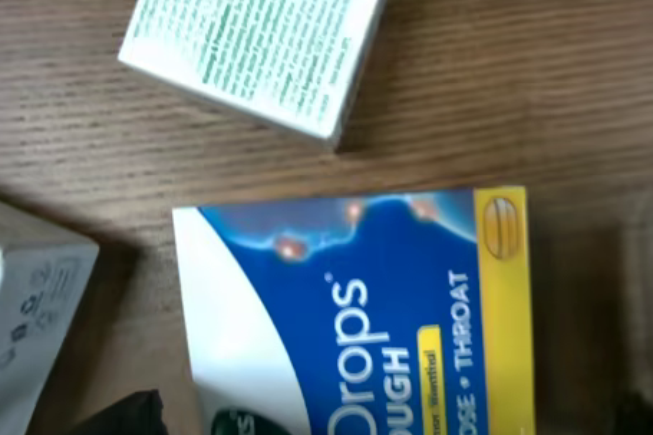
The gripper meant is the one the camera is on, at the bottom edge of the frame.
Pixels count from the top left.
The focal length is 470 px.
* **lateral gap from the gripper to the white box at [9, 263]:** 76 millimeters to the left
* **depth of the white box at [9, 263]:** 93 millimeters
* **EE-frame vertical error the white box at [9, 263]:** 29 millimeters up
